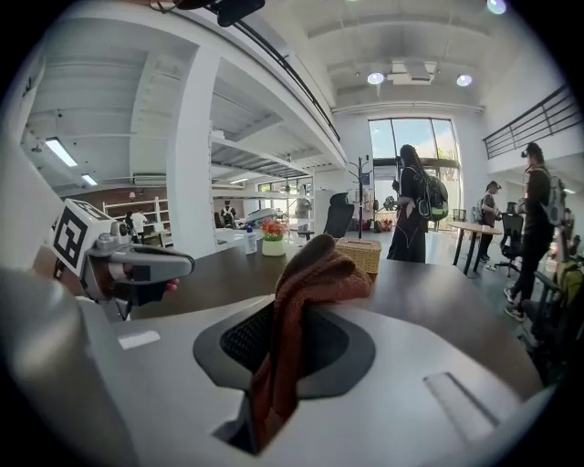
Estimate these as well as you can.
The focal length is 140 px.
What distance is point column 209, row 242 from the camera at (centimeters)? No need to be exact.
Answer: 83 cm
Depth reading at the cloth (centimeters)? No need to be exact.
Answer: 9 cm
